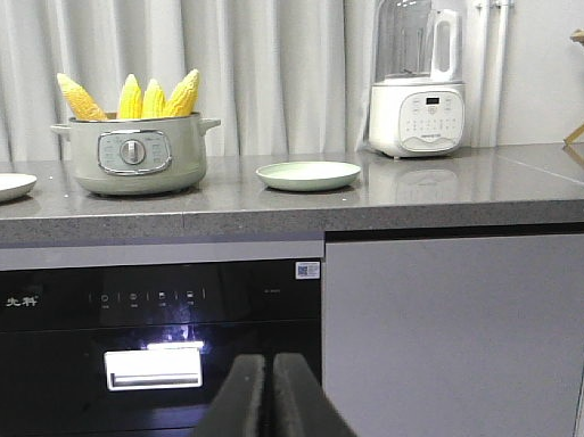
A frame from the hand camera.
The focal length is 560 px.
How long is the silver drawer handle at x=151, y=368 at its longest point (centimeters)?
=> 16.5 cm
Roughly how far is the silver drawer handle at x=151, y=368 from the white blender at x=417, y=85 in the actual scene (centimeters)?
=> 82.7 cm
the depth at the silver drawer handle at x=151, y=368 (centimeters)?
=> 98.1 cm
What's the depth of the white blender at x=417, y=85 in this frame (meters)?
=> 1.254 m
